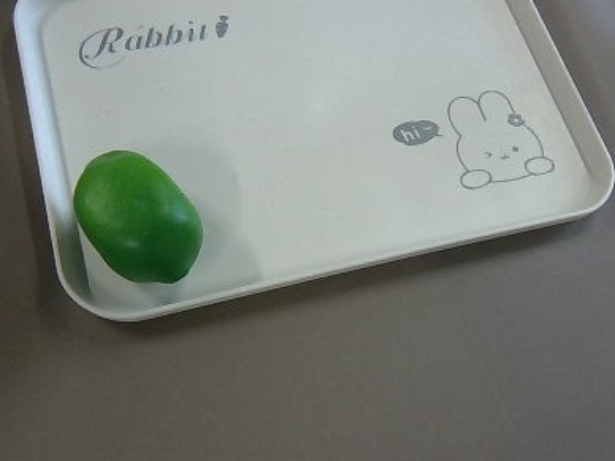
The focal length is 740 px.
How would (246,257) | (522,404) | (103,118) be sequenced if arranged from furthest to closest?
(103,118)
(246,257)
(522,404)

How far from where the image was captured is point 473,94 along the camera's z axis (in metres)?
0.449

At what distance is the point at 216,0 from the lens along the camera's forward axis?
0.466 m

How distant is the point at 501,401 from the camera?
36.0 centimetres

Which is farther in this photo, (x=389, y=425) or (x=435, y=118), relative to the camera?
(x=435, y=118)

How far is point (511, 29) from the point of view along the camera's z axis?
0.476 metres

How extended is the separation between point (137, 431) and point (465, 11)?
32.5 cm

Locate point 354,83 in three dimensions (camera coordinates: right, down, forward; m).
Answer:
(0.028, -0.087, 0.446)

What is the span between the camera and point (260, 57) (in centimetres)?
44.8

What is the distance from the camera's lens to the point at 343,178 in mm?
414

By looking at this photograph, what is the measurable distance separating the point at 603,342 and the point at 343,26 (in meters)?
0.245

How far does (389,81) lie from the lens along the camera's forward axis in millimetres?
448

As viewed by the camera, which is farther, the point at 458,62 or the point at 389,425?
the point at 458,62

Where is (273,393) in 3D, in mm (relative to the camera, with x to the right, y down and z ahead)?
(-17, 79, 355)

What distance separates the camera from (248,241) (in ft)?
1.282

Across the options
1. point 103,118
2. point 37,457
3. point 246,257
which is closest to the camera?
point 37,457

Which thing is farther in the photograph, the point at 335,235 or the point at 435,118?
the point at 435,118

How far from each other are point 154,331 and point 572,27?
33.1 cm

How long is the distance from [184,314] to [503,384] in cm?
16.5

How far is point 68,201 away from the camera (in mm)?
393

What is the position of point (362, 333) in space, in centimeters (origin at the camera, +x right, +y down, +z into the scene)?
(2.8, 5.2, 37.3)

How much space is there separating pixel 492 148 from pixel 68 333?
25.2 centimetres

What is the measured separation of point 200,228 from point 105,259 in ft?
0.150
